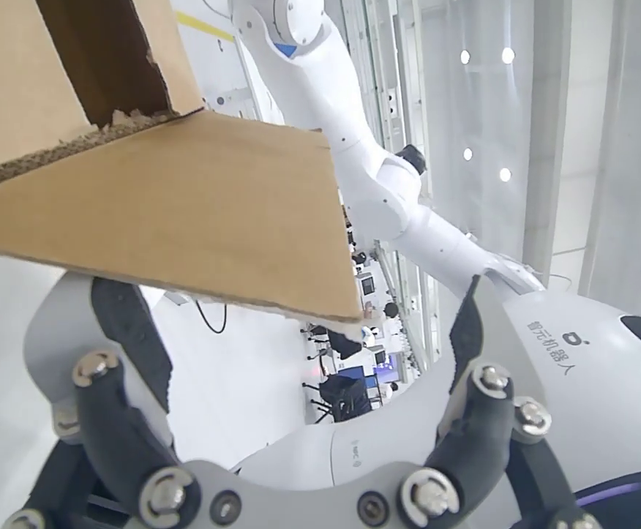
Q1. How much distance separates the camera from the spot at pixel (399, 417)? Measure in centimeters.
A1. 49.2 centimeters.

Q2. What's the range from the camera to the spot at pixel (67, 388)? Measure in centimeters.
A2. 7.6 centimeters.

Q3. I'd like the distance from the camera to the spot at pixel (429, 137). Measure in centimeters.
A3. 659.2 centimeters.

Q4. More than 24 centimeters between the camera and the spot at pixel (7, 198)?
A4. No.

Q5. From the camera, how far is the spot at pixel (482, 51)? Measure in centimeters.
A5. 545.1 centimeters.

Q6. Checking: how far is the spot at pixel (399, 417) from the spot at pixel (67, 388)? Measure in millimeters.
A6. 486 millimeters.

